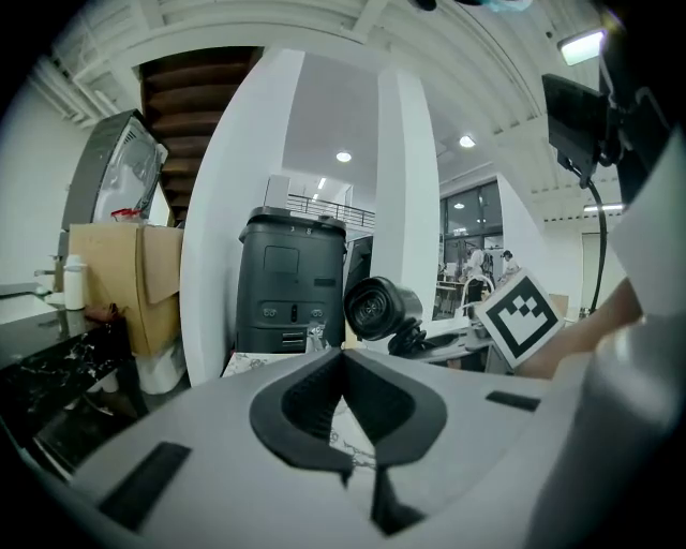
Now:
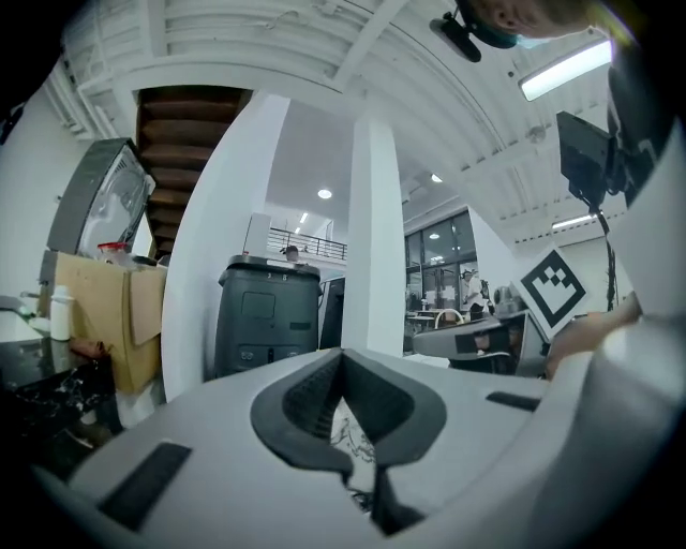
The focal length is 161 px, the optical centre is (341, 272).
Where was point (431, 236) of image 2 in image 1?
[456, 205]
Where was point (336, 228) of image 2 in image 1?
[356, 194]
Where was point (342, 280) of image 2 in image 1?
[368, 238]
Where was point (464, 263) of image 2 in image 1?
[489, 237]
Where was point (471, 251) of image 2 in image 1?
[497, 225]
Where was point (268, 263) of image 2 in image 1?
[291, 214]
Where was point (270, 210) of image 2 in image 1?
[288, 174]
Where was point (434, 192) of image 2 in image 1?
[461, 158]
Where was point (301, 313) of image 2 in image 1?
[326, 269]
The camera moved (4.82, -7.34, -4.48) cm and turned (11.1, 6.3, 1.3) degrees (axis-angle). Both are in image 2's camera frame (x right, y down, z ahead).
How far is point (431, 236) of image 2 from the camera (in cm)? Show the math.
In image 1: (456, 205)
Lens distortion: too large to triangulate
Estimated depth: about 623.8 cm
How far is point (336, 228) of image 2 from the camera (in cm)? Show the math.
In image 1: (356, 194)
Lens distortion: small
With the camera's turn undone = (356, 194) rotated by (-11.1, -6.3, -1.3) degrees = (336, 230)
Shift in y = 230 - 228 = 2 px, too small to triangulate
Estimated depth: about 724.9 cm
